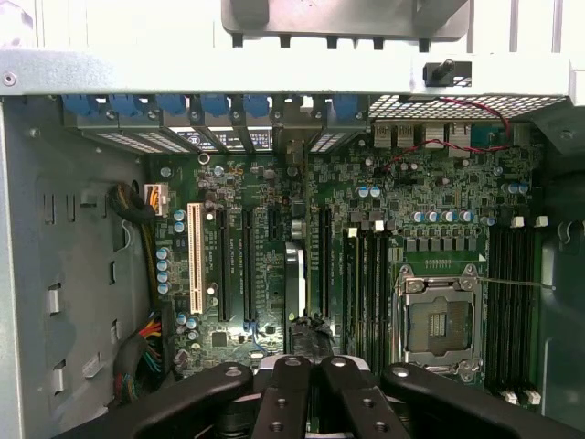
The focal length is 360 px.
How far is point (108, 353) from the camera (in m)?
0.22
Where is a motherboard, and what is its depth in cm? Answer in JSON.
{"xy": [380, 230], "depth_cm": 27.7}
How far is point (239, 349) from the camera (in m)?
0.29
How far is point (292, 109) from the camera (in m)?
0.18
